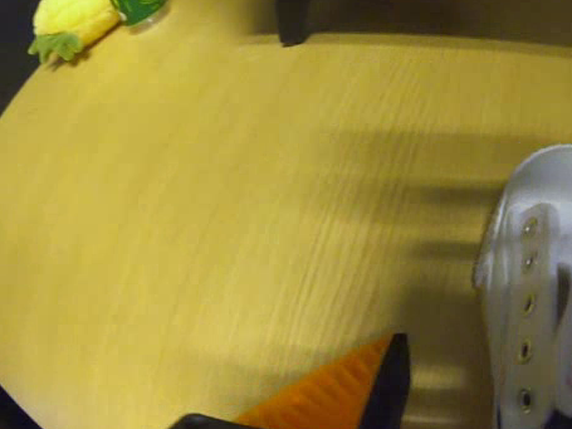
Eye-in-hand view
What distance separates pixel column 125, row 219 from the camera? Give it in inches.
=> The distance from the camera to pixel column 125, row 219 is 12.2 inches.
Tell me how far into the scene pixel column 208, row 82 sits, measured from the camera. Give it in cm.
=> Along the camera's viewing axis, pixel column 208, row 82 is 34.5 centimeters out.
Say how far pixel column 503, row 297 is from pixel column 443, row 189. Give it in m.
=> Measured point to point, pixel column 503, row 297 and pixel column 443, row 189 are 0.105 meters apart.
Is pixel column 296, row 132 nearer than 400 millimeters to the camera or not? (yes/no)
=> Yes.
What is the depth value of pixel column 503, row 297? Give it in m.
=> Pixel column 503, row 297 lies at roughly 0.130 meters from the camera.
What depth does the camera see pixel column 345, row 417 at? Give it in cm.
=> From the lens, pixel column 345, row 417 is about 10.1 centimeters away.
